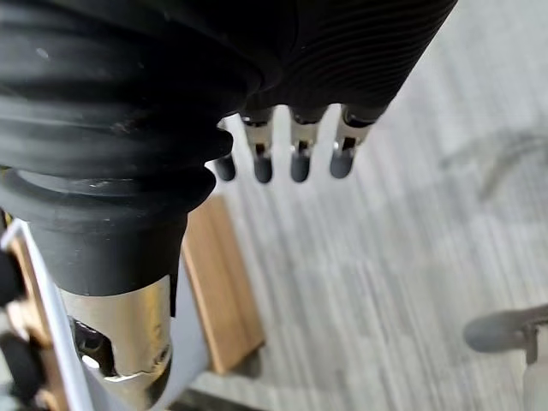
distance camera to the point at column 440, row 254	55.7 cm
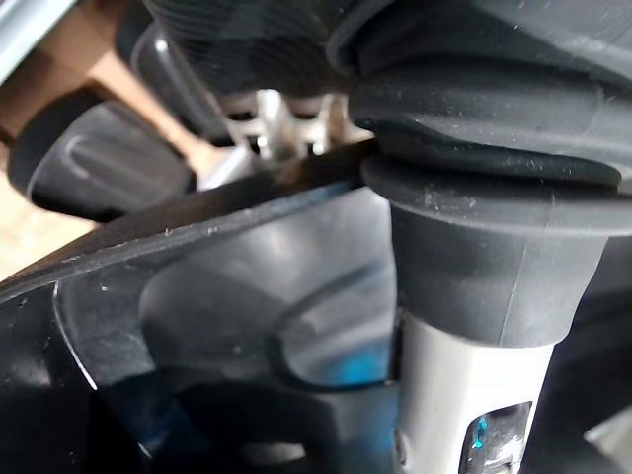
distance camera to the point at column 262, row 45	8.1 cm
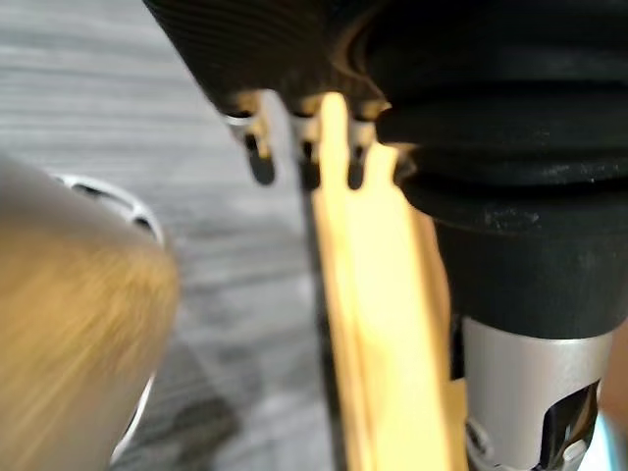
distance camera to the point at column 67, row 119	47.8 cm
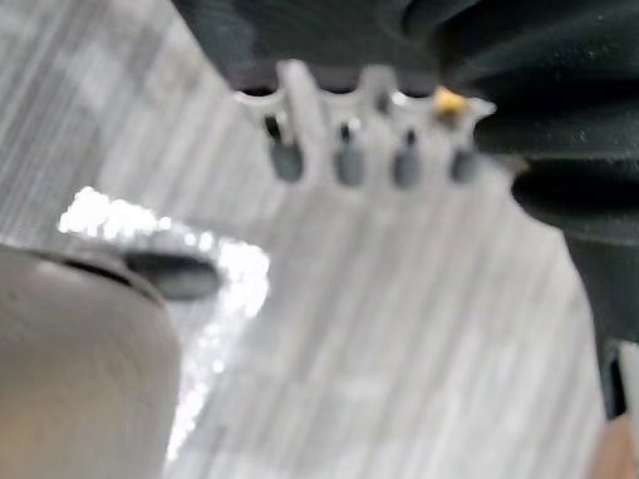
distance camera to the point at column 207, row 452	61.6 cm
